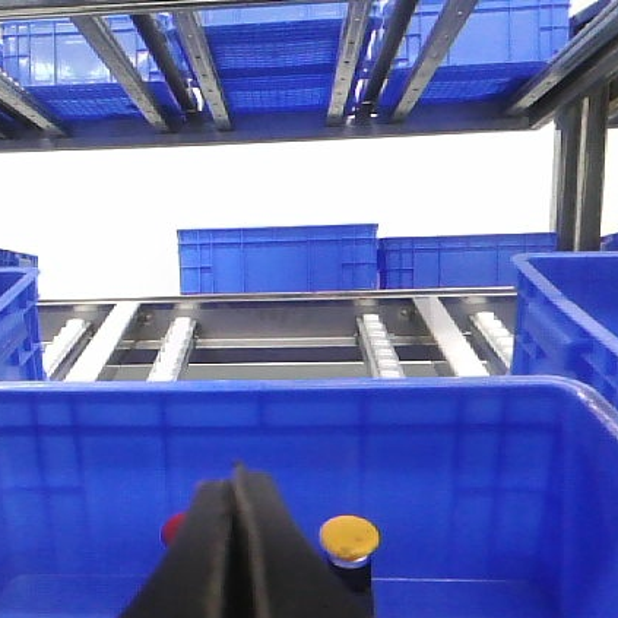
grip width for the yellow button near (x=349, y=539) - 38 mm.
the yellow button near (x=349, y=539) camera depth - 467 mm.
